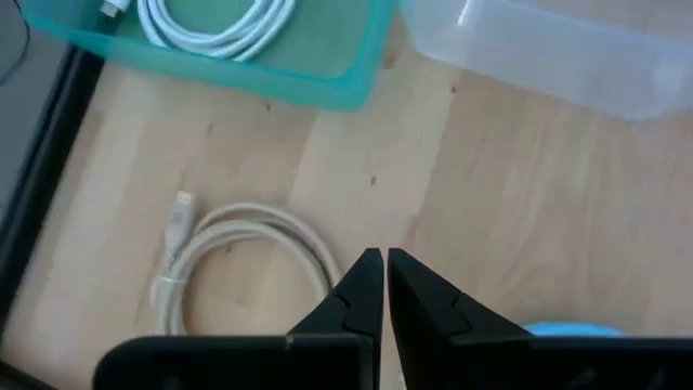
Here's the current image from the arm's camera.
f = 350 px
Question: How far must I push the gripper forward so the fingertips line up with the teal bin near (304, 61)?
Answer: 7.6 inches.

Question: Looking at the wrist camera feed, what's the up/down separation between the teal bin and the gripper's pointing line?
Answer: Up by 2.5 inches.

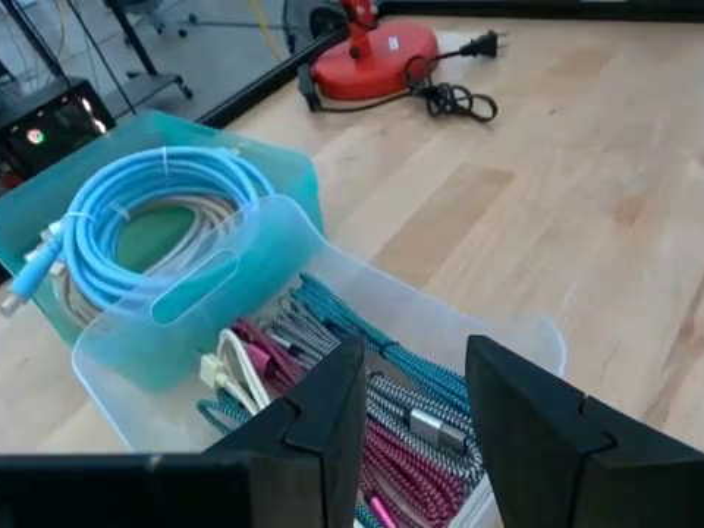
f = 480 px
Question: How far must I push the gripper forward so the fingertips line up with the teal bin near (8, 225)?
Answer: 11.9 inches.

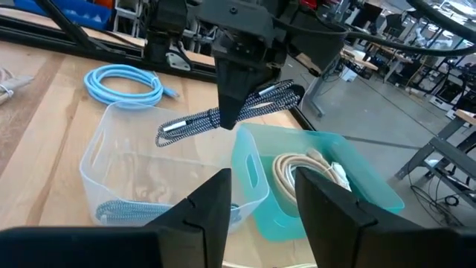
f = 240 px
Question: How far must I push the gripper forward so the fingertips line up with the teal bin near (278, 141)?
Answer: 13.0 inches.

